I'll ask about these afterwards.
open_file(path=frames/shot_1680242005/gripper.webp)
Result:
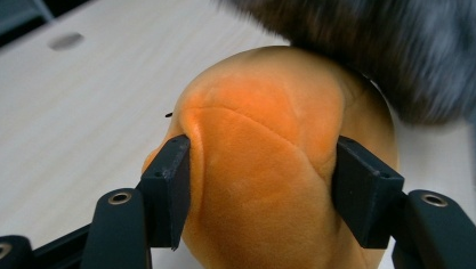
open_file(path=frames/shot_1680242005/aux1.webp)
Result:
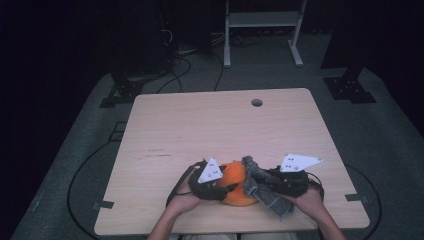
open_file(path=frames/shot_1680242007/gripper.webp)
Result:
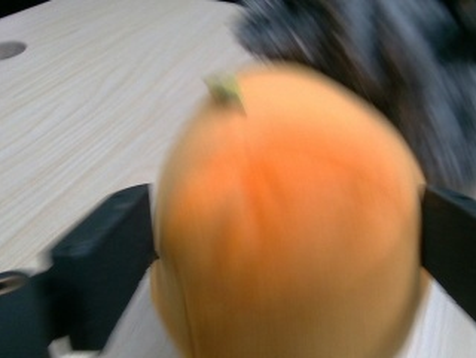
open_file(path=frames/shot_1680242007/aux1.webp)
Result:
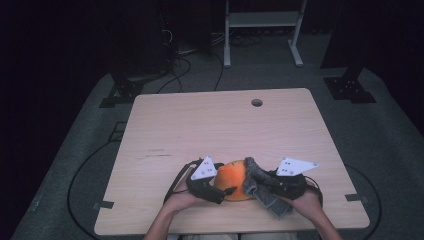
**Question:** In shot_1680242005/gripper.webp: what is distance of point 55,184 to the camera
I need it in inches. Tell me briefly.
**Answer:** Depth: 8.4 in.

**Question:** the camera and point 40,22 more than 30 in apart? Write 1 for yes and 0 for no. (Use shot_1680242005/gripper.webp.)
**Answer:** 1

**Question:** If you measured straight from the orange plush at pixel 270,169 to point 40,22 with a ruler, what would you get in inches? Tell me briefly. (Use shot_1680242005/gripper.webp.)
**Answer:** Around 87.2 in, point to point.

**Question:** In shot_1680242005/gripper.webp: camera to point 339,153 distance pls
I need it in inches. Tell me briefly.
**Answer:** I'd say 3.4 in.

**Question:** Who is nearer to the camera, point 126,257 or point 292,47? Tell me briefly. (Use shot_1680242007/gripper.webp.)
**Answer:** Point 126,257 is closer to the camera.

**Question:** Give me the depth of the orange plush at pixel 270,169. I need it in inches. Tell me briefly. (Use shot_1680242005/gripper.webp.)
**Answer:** 3.2 in from the camera.

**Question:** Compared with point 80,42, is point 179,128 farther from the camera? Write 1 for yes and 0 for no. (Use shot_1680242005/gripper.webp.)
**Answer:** 0

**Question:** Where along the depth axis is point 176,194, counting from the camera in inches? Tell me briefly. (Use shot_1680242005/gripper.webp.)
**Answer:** Around 2.9 in.

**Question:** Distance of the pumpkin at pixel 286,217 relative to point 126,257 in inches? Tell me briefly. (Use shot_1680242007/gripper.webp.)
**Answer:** About 1.6 in, straight-line.

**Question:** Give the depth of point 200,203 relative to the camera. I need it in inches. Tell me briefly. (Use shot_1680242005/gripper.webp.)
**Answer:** Depth: 3.5 in.

